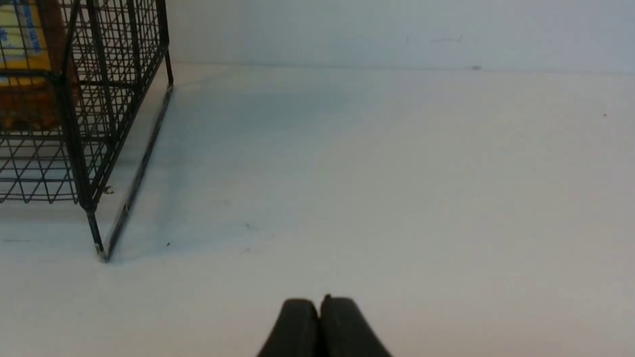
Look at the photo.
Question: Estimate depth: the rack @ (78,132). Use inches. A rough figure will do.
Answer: I'd estimate 13 inches.

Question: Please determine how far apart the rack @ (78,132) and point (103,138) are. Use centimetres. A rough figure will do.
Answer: About 7 centimetres apart.

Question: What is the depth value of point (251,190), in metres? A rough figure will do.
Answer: Roughly 0.43 metres from the viewpoint.

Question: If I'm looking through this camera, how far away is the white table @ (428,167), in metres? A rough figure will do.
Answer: Around 0.46 metres.

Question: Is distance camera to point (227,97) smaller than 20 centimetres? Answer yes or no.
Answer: No

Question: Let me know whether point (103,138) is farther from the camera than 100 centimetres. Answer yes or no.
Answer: No

